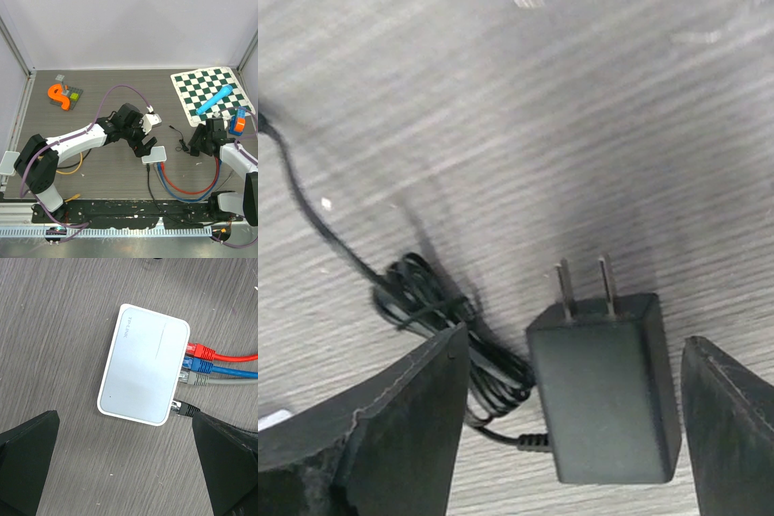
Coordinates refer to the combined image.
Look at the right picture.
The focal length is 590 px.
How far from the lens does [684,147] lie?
0.517 ft

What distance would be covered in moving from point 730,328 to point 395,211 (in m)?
0.113

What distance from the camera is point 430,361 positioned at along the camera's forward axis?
120 mm

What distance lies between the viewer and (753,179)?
6.01 inches

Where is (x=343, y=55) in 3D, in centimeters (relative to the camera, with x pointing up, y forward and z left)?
(6.3, 19.2, 5.3)

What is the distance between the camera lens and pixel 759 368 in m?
0.163

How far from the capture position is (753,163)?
15.1 centimetres

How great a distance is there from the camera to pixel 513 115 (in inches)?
6.88

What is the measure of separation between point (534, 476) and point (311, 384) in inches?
3.68

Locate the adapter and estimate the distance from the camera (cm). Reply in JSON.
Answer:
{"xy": [605, 384], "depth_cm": 15.8}

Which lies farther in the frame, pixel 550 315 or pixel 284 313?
pixel 284 313

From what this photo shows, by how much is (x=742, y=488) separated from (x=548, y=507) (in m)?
0.131

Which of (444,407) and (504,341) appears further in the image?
(504,341)

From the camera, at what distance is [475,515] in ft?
0.712

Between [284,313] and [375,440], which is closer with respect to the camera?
[375,440]

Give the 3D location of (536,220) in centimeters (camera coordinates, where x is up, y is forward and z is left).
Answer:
(1.1, 18.0, -0.7)

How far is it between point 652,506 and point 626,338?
0.236 feet

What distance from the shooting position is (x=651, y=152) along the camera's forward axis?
0.162 meters
